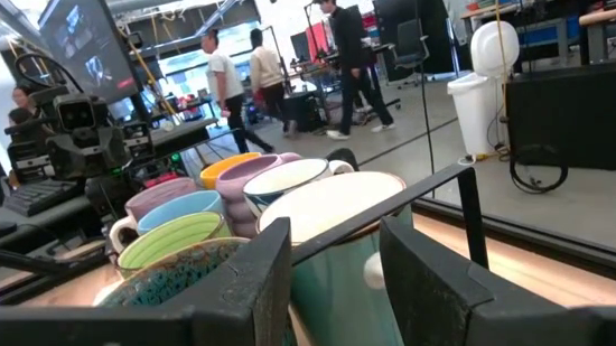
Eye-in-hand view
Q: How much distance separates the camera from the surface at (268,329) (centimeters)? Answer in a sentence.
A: The distance from the camera to the surface at (268,329) is 7.0 cm.
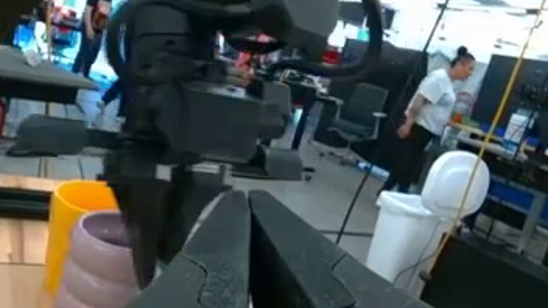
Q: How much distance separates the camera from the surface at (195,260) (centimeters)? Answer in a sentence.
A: The distance from the camera to the surface at (195,260) is 7.2 cm.
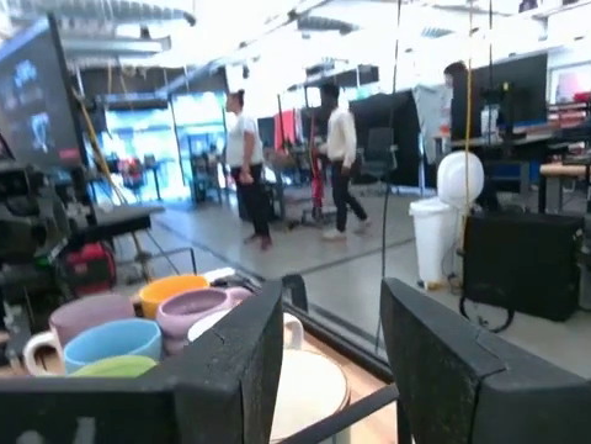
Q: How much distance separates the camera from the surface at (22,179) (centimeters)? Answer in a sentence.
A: The distance from the camera to the surface at (22,179) is 55.2 cm.
